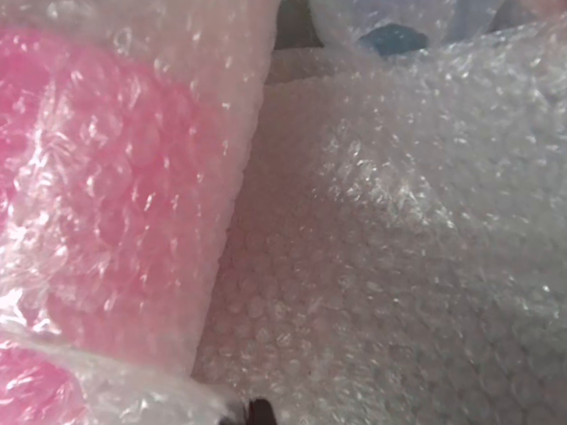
The distance between the lens and the point at 184,141 is 11.7 centimetres.
Seen from the camera, the point at 55,252 lies at a depth of 10.2 centimetres.
A string stretched from the point at 358,270 to the point at 484,338 would measure 5.2 centimetres.
The depth of the point at 484,338 is 17.8 centimetres.
The photo places the point at 486,67 at a depth of 14.6 centimetres.
The real-world distance between the point at 486,67 and the point at 481,264 is approximately 7.0 centimetres.
